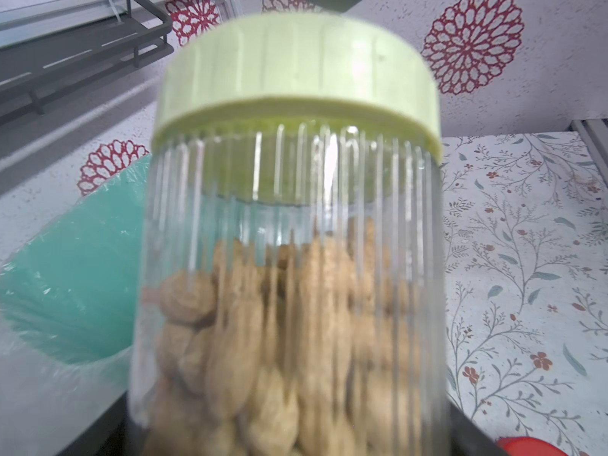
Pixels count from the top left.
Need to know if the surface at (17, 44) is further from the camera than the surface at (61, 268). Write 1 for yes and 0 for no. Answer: 1
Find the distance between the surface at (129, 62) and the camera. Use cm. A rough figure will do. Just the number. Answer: 38
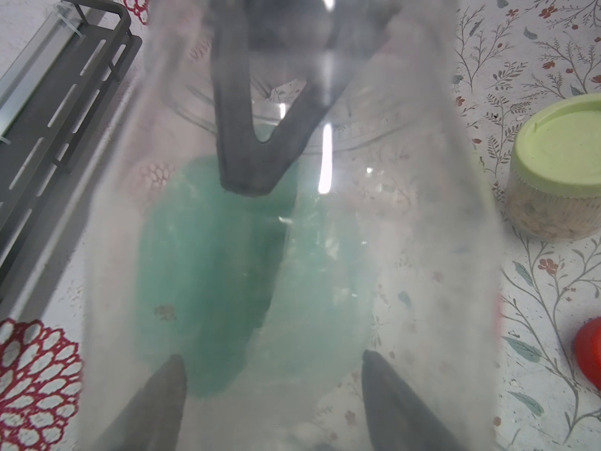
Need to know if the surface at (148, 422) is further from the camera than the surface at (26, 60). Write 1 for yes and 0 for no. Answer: 0
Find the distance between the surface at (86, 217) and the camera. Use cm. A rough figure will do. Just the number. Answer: 37
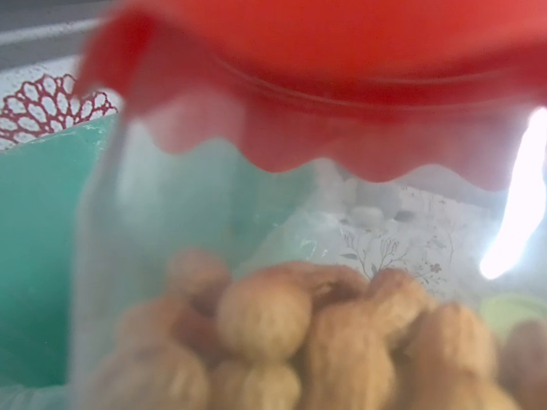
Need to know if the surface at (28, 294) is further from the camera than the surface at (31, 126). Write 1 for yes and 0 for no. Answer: 0
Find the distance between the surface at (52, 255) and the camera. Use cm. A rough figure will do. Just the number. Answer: 26
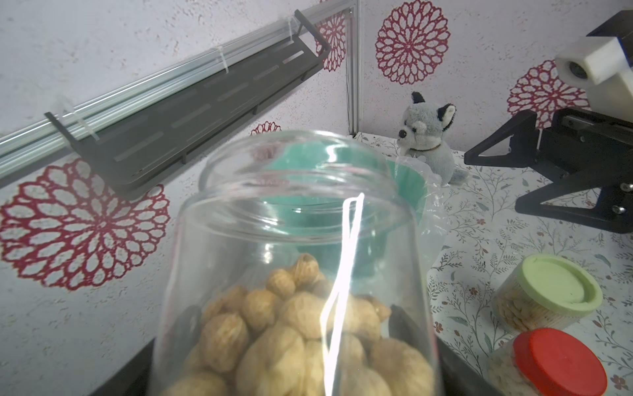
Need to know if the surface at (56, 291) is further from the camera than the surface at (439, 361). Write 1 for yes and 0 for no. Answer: 1
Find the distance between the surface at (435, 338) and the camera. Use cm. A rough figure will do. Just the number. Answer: 7
